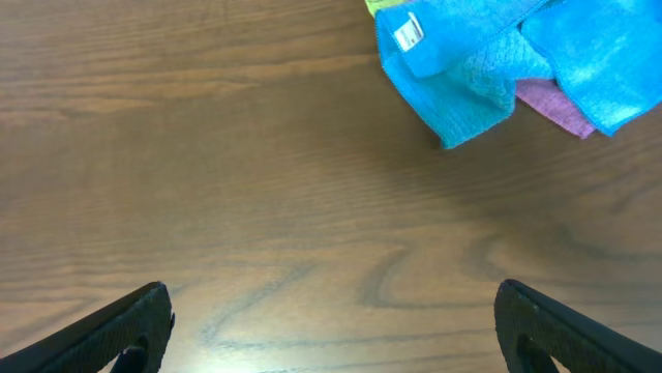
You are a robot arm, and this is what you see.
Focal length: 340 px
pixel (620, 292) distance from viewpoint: 11 in
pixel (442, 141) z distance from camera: 12 in
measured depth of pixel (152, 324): 3 in
